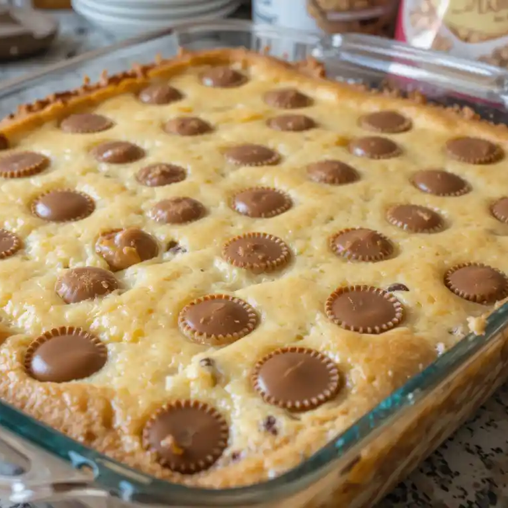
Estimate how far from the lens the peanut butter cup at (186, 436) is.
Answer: Roughly 48.1 cm
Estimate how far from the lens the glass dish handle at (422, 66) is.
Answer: Roughly 74.8 cm
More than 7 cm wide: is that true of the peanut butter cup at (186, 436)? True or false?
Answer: False
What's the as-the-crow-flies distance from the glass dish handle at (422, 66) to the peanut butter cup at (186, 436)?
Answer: Roughly 35.5 cm
